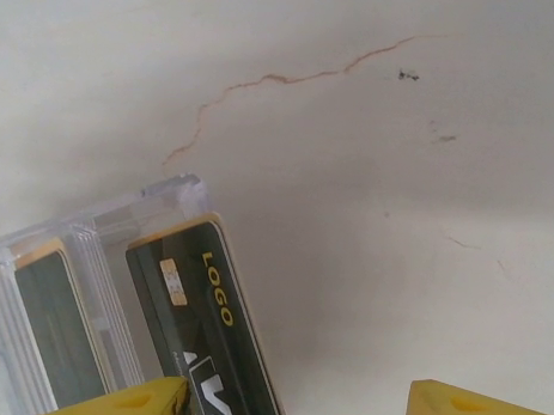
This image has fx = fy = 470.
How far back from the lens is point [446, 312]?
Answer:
15.2 centimeters
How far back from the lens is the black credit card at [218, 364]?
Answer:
10.9 centimeters
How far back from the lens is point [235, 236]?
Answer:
15.9 centimeters
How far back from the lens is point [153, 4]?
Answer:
16.0 centimeters
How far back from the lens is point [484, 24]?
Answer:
15.0 centimeters
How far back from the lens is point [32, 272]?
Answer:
15.9 centimeters
